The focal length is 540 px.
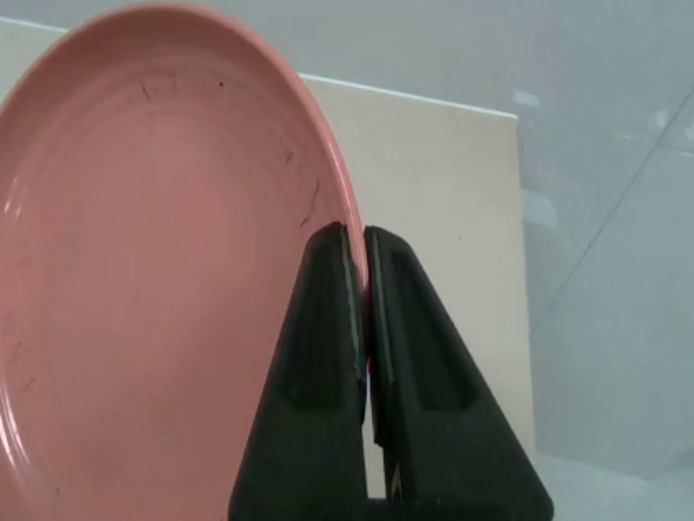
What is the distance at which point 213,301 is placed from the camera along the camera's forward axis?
6.67 inches

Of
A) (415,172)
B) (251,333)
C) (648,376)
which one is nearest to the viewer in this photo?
(251,333)

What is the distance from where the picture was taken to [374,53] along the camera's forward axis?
63.1 centimetres

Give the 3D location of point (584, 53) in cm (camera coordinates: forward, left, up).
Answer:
(60.3, -26.1, 22.8)

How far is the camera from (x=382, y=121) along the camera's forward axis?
583 millimetres

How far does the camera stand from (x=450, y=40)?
2.013ft

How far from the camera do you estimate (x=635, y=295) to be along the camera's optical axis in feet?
2.714

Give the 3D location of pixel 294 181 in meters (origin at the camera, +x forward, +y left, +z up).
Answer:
(0.156, 0.015, 0.023)

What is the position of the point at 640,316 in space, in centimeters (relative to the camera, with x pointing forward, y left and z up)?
(85.7, -45.4, -8.7)

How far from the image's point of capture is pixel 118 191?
0.191 m

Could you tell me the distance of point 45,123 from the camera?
7.57 inches

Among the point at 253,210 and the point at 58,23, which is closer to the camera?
the point at 253,210

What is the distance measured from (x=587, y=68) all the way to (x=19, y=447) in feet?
2.108

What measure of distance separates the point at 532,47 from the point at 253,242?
21.76 inches

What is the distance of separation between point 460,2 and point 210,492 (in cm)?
57.1

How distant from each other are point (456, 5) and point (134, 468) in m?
0.569

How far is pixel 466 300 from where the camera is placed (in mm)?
437

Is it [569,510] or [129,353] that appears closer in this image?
[129,353]

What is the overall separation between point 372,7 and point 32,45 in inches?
16.26

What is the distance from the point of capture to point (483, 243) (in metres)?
0.480

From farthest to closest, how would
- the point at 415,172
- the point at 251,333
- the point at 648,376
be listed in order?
the point at 648,376 > the point at 415,172 > the point at 251,333

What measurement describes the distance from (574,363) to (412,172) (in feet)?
1.924

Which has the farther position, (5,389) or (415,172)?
(415,172)
